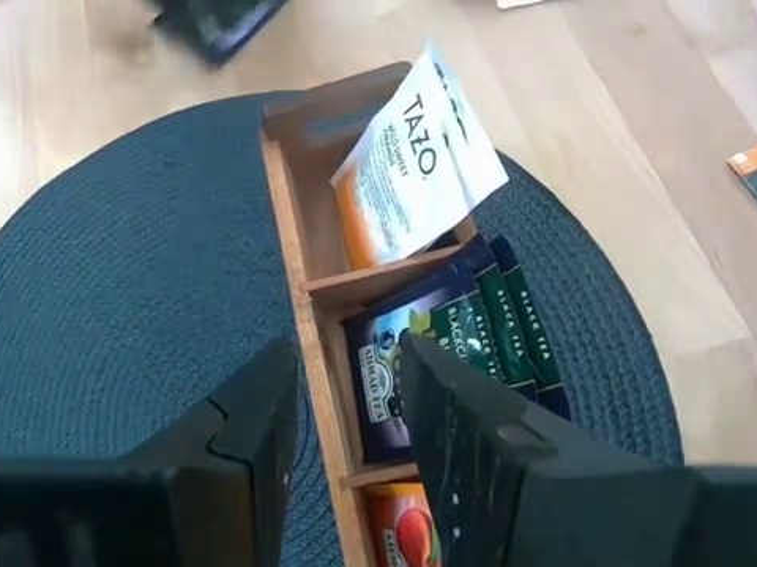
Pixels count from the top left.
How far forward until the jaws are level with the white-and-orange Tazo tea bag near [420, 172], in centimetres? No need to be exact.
~10 centimetres
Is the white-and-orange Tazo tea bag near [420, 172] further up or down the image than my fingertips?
up
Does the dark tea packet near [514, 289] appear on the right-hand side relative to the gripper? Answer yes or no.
yes
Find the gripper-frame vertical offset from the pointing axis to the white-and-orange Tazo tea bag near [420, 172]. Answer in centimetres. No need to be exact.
up by 3 centimetres
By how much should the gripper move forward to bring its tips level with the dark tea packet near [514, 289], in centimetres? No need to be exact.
~6 centimetres
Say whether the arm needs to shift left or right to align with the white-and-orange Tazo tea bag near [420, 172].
right
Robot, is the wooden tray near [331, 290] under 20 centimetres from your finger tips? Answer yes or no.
yes
